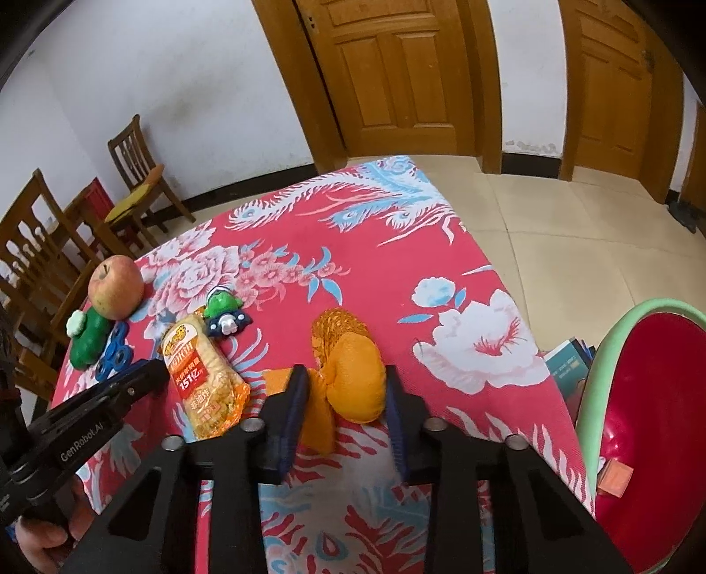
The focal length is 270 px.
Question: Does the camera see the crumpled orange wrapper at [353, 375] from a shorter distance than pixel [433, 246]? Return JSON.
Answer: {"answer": true}

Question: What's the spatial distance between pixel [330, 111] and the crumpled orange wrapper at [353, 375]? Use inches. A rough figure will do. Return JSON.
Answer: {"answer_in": 63}

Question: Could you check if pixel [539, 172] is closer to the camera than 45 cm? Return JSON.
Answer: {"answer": false}

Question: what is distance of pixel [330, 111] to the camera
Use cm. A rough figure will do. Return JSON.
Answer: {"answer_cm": 127}

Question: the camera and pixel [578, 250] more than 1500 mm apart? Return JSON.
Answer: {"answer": false}

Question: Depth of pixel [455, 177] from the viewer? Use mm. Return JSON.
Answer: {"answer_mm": 1171}

